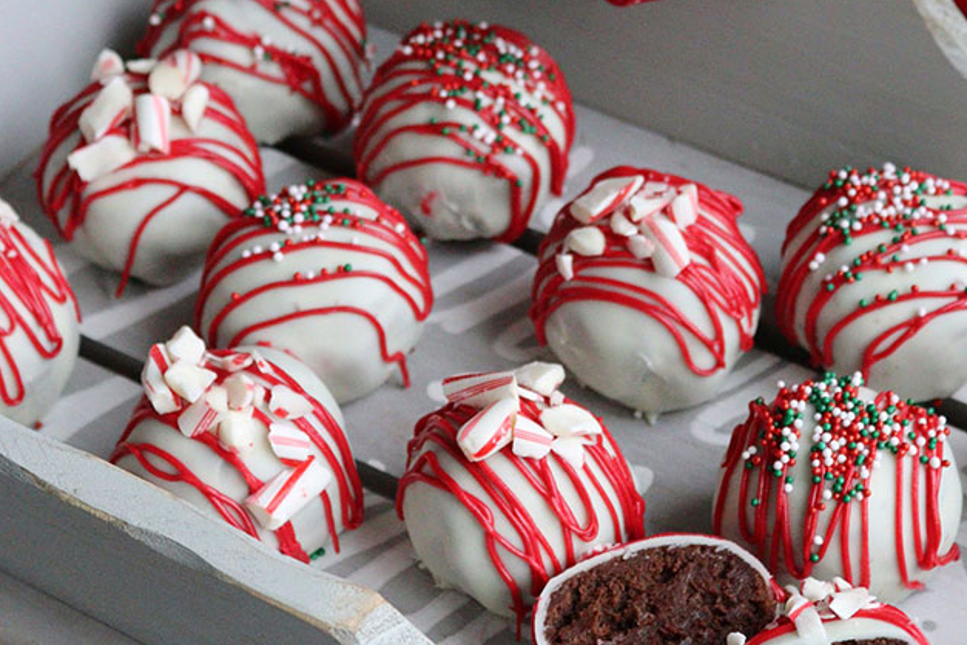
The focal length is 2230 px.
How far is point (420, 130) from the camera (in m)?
0.399
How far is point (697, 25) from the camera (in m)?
0.420
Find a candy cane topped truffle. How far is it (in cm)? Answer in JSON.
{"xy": [514, 486], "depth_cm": 35.0}
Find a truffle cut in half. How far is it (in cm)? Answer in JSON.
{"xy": [646, 630], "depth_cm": 34.1}
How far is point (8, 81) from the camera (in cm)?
41.3
